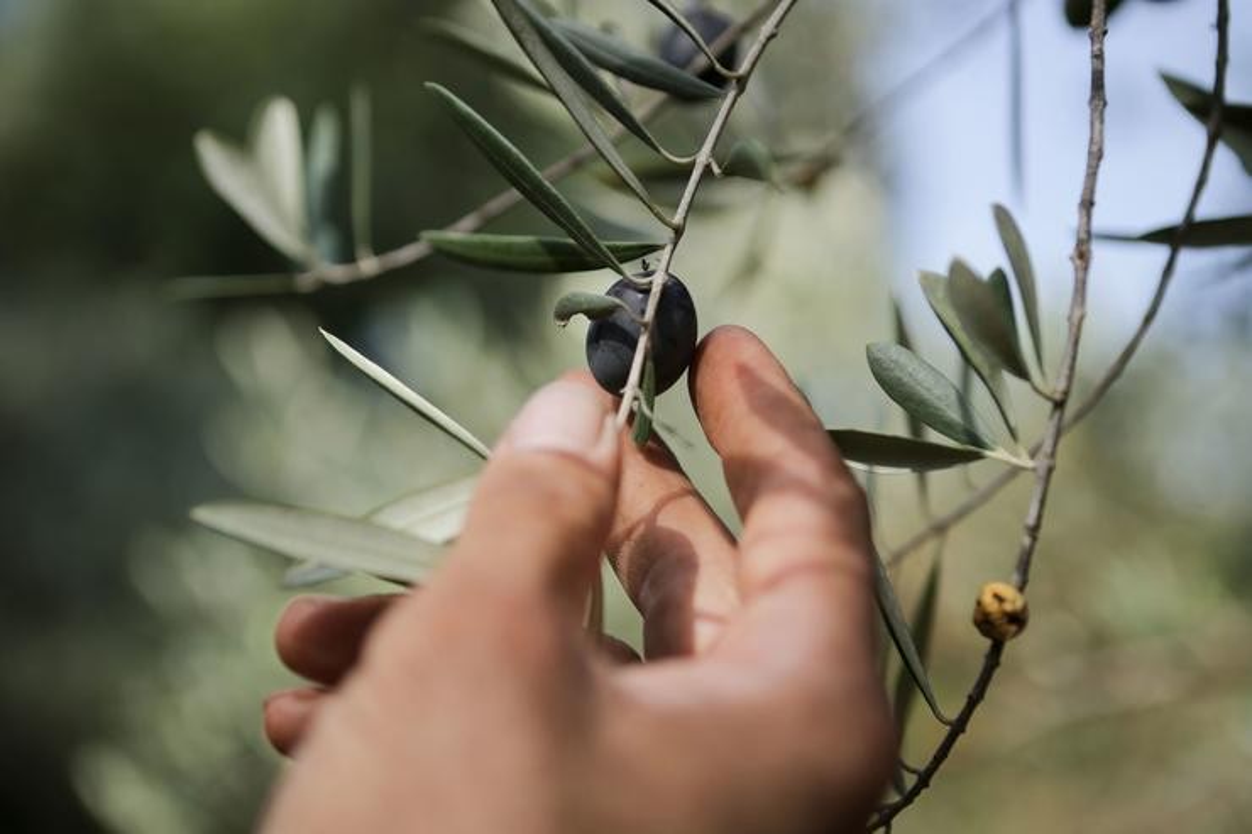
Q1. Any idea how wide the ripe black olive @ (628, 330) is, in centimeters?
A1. approx. 1.8 centimeters

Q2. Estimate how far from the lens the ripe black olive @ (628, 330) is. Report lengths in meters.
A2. approx. 0.303 meters

